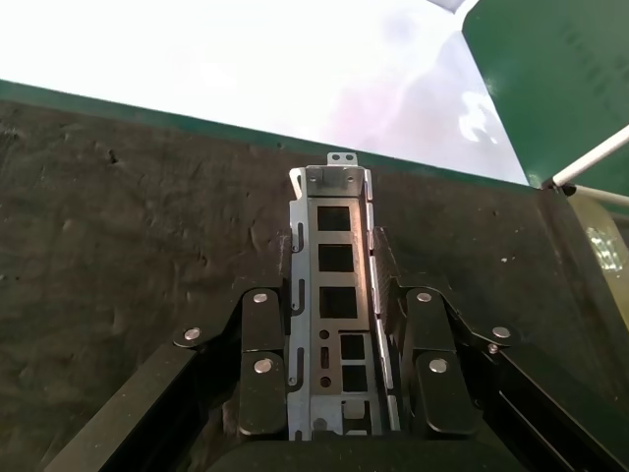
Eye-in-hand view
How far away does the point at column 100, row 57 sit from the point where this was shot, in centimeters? 35.2 cm from the camera.
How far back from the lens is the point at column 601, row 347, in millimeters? Somewhere near 232 mm.
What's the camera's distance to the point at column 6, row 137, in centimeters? I'd say 15.7 cm.
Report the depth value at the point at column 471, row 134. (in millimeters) It's about 520 mm away.
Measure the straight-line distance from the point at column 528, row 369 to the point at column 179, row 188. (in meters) ~0.141 m
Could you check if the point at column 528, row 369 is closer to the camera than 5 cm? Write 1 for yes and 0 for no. 0
